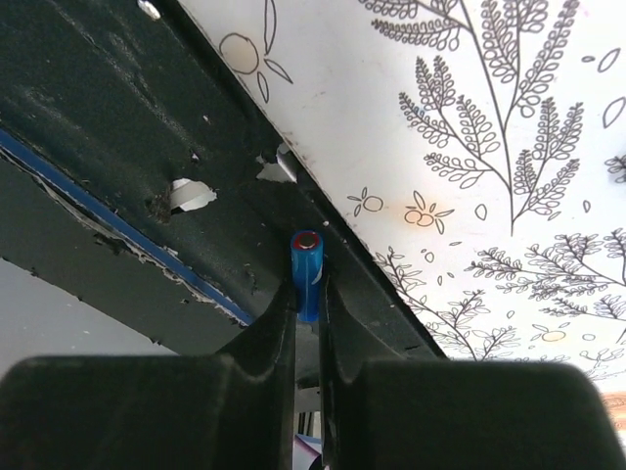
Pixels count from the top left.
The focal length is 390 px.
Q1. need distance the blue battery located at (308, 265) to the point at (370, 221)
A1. 2.5 cm

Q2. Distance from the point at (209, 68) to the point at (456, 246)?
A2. 8.7 cm

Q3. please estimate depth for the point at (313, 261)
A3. 12.4 cm

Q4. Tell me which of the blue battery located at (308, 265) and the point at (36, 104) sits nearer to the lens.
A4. the point at (36, 104)

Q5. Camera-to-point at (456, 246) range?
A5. 12.0 cm

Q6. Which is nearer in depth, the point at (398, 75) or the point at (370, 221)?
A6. the point at (398, 75)

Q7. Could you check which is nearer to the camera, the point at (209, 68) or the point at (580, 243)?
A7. the point at (209, 68)

